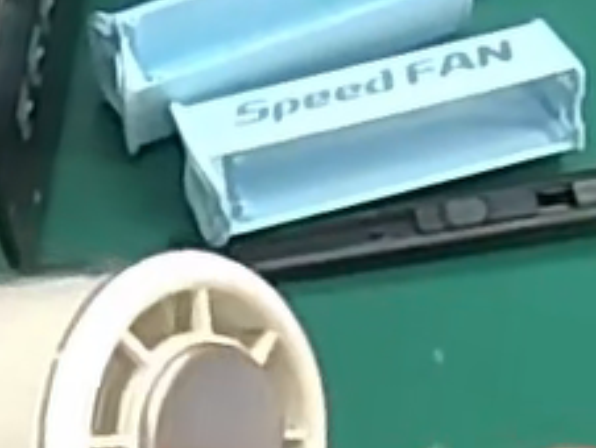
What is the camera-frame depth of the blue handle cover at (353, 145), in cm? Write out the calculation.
Edges: (183, 179), (587, 83)
Physical size across the view ≈ 10.7 cm
Apparent size = sqrt((587 - 183)^2 + (179 - 83)^2) = 415 px
Focal length ≈ 1550 px
Distance from the camera = focal length * physical size / apparent size = 1550 * 10.7 / 415 = 40.0 cm
